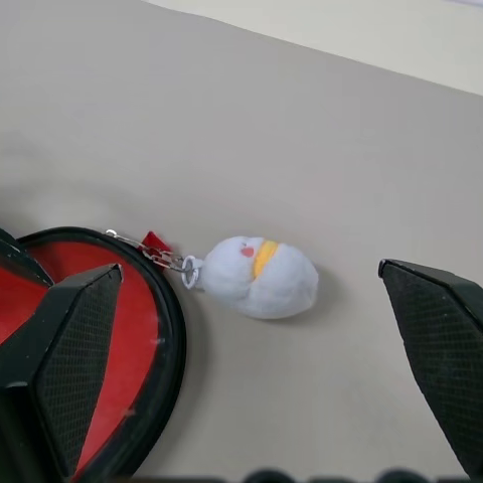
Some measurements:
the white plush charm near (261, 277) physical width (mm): 45
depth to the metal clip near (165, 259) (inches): 10
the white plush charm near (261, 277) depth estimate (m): 0.22
